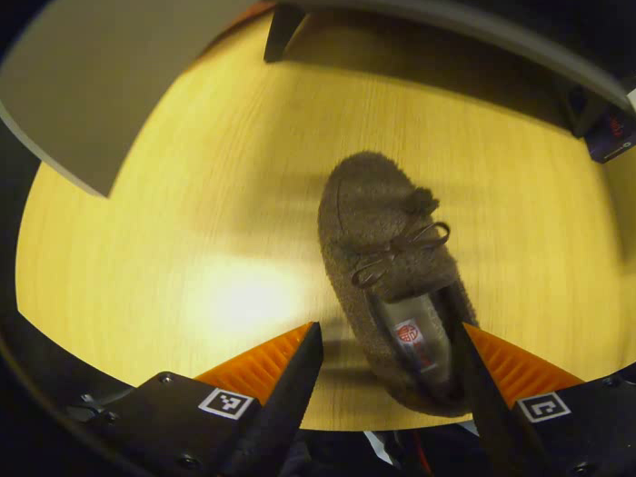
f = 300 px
Identify the one closer to the camera: point 291,359 or point 152,275.
Point 291,359
Identify the one closer to the camera: point 391,120 or point 249,316.
Point 249,316
Identify the one closer to the camera: point 522,159 or point 581,291.
Point 581,291
